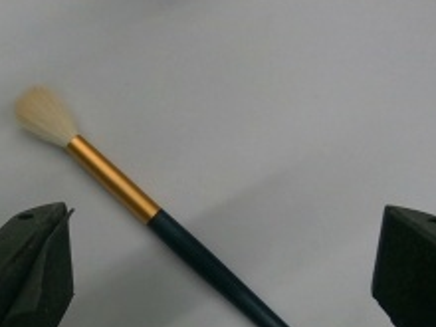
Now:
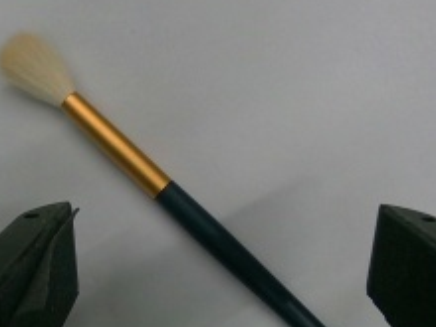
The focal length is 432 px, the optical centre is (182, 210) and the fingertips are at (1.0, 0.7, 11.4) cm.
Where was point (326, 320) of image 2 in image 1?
[292, 322]
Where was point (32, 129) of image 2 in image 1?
[40, 166]
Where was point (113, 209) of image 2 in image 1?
[111, 233]
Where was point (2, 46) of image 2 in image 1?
[18, 97]
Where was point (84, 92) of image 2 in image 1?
[85, 134]
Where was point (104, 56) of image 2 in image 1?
[102, 104]
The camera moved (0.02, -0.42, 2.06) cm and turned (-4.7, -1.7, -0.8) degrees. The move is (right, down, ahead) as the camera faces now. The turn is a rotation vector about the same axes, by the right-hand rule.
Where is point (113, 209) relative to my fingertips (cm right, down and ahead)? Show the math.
Match in image 1: (111, 233)
Lens distortion: small
Without the rotation = (111, 233) rotated by (4.7, 1.7, 0.8) degrees = (124, 197)
Shift in y = 197 − 209 = -12 px
Pixels from centre = 197 − 210 = -13 px
Depth = (focal length × move down − pixels from centre × move ahead) / shift = (432 × (-0.42) − (-13) × 2.06) / (-12) = (-181.44 − (-26.78)) / (-12) = -154.66 / (-12) = 12.9 cm
Right of the camera = (x − centre x) × depth / focal length = (113 − 182) × 12.9 / 432 = -2.1 cm
Down from the camera = (y − centre y) × depth / focal length = (209 − 210) × 12.9 / 432 = 0.0 cm
Offset = (right, down, depth) − fingertips = (-2.1, 0.0, 12.9) − (1.0, 0.7, 11.4) = (-3.1, -0.7, 1.5) cm
Would closing now pinch that exact spot? no
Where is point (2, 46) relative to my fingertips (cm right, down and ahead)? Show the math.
Match in image 1: (18, 97)
Lens distortion: small
Without the rotation = (18, 97) rotated by (4.7, 1.7, 0.8) degrees = (30, 57)
Shift in x = 30 − 2 = 28 px
Pixels from centre = 30 − 182 = -152 px
Depth = (focal length × move right − pixels from centre × move ahead) / shift = (432 × 0.02 − (-152) × 2.06) / 28 = (8.64 − (-313.12)) / 28 = 321.76 / 28 = 11.5 cm
Right of the camera = (x − centre x) × depth / focal length = (2 − 182) × 11.5 / 432 = -4.8 cm
Down from the camera = (y − centre y) × depth / focal length = (46 − 210) × 11.5 / 432 = -4.4 cm
Offset = (right, down, depth) − fingertips = (-4.8, -4.4, 11.5) − (1.0, 0.7, 11.4) = (-5.8, -5.1, 0.1) cm
Would closing now pinch that exact spot? no
